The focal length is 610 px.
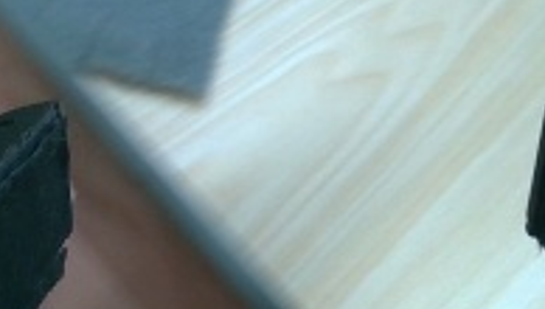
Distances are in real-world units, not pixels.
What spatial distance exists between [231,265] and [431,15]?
190mm

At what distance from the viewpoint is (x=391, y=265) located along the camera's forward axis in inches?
8.65

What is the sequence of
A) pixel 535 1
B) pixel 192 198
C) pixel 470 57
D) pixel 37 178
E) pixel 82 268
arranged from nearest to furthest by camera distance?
1. pixel 37 178
2. pixel 82 268
3. pixel 192 198
4. pixel 470 57
5. pixel 535 1

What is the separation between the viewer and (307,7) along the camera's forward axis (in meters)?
0.258

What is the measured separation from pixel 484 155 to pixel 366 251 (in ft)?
0.216

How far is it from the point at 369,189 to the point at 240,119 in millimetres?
55

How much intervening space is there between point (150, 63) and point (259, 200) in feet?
0.219

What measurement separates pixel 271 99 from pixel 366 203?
2.09 inches

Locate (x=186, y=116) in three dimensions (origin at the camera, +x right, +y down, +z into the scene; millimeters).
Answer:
(-32, -14, 227)

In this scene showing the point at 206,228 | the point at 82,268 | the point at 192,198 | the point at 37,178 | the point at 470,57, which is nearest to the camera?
the point at 37,178

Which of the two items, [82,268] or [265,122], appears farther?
[265,122]

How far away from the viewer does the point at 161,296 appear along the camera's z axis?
185 mm

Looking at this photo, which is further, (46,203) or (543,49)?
(543,49)

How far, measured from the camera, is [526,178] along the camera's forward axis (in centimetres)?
24.5

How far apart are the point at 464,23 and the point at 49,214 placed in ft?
0.757

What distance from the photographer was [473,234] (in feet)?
0.758

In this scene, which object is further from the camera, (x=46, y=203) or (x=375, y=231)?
(x=375, y=231)

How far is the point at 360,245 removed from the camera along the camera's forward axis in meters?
0.221

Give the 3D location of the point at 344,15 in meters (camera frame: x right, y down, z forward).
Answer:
(0.031, -0.060, 0.260)

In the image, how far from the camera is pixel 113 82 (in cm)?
22.7

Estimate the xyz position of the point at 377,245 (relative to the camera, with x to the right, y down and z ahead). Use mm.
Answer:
(37, 32, 222)

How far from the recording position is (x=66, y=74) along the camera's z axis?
12.7cm

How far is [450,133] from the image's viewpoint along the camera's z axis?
0.246m
